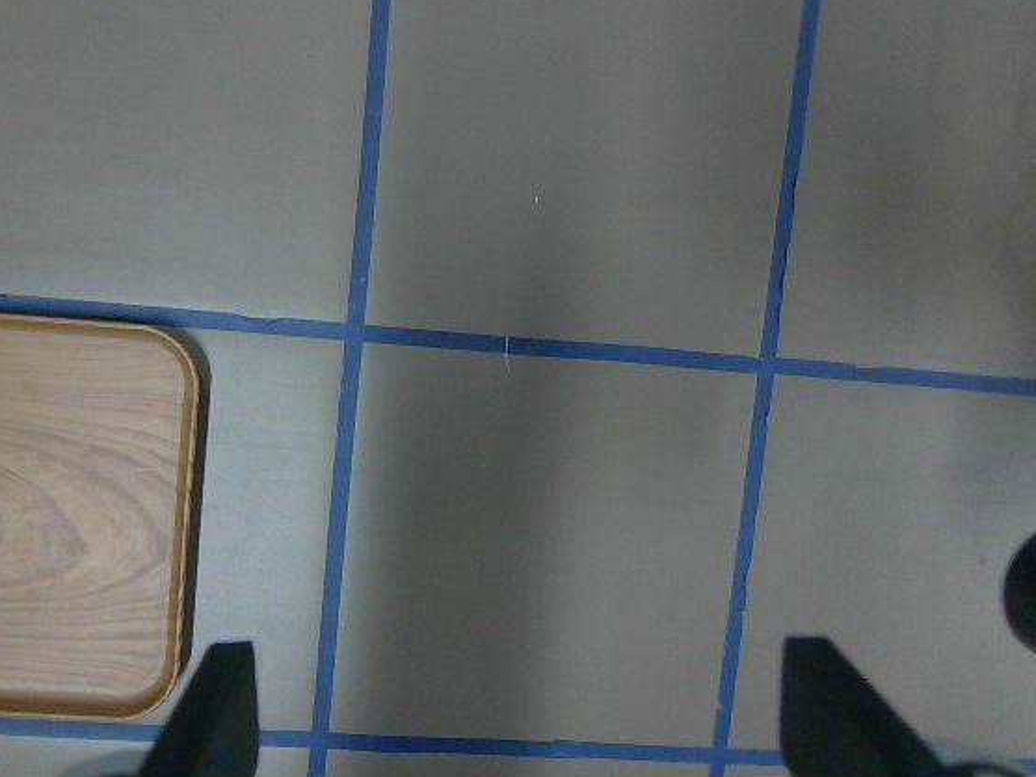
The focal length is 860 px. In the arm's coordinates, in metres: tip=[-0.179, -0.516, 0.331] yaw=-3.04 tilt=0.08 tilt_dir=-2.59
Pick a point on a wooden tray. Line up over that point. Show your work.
Wooden tray: pixel (21, 448)
Where the gripper would land: (424, 410)
Offset right in the picture ≈ -0.224 m
Offset up in the picture ≈ -0.017 m
Picture right, in the arm's axes = (cos(yaw), sin(yaw)) = (cos(-3.04), sin(-3.04)) = (-0.995, -0.101)
Picture up, in the arm's axes = (-sin(yaw), cos(yaw)) = (0.101, -0.995)
Move = offset right × picture right + offset up × picture up = -0.224 × (-0.995, -0.101) + (-0.017) × (0.101, -0.995) = (0.221, 0.040) m
Target = tip + move = (-0.179, -0.516) + (0.221, 0.040) = (0.042, -0.476) m
Length of the move = √(0.221² + 0.040²) = 0.225 m
Lined up before moving (within 0.02 m)? 0.225 ≥ 0.02, so no
